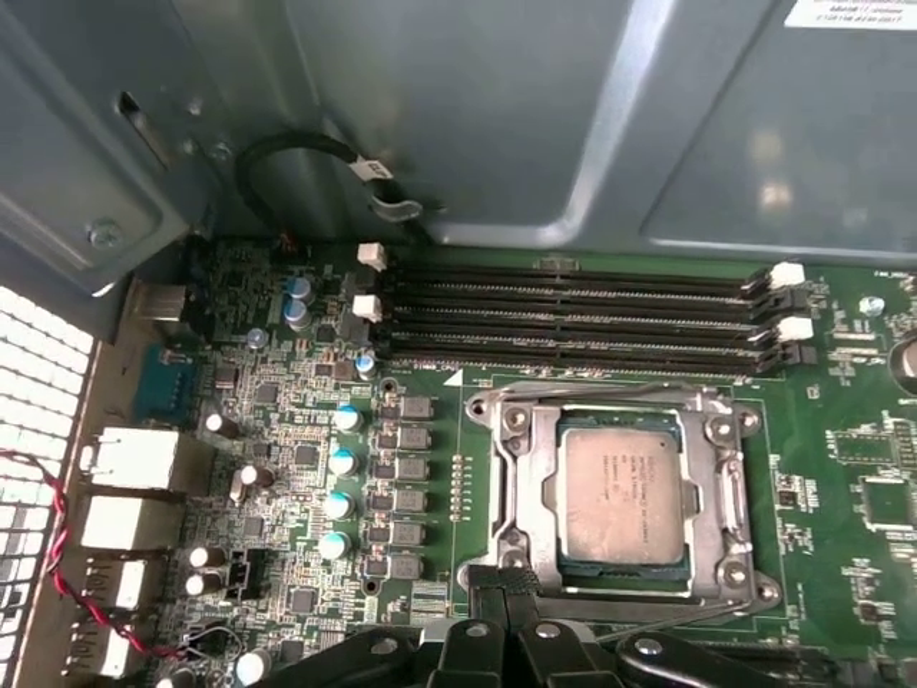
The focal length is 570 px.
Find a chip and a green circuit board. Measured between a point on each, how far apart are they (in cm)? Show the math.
Chip: pixel (619, 476), depth ≈ 18.4 cm
Green circuit board: pixel (833, 457), depth ≈ 19.4 cm
Gap across the image ≈ 7.7 cm
Depth gap = 19.4 - 18.4 = 1.0 cm
Straight-line distance = √(gap across the image² + depth gap²) = √(7.7² + 1.0²) = 7.8 cm
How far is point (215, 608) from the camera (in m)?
0.178
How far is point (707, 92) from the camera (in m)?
0.142
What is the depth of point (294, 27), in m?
0.133
